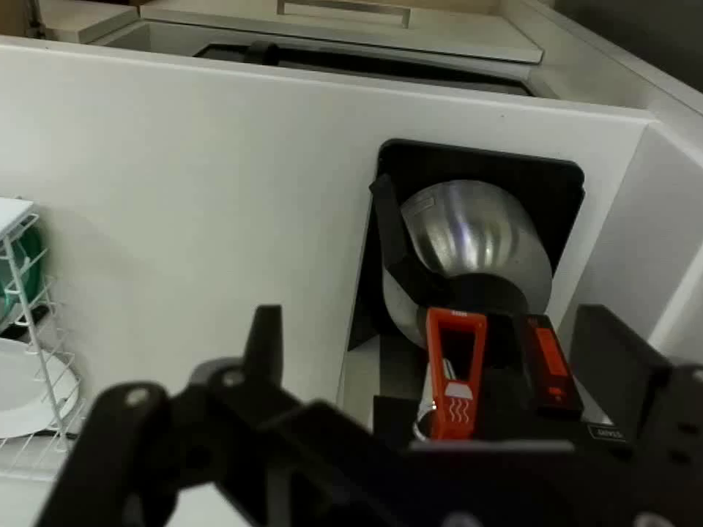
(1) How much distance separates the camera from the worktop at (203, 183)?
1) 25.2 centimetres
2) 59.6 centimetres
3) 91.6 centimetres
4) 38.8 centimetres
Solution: 2) 59.6 centimetres
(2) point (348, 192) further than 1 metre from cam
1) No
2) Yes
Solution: 1) No
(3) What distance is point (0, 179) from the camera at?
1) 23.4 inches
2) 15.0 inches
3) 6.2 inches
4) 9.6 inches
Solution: 1) 23.4 inches
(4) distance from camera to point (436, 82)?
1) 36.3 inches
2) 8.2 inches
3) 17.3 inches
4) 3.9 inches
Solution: 1) 36.3 inches
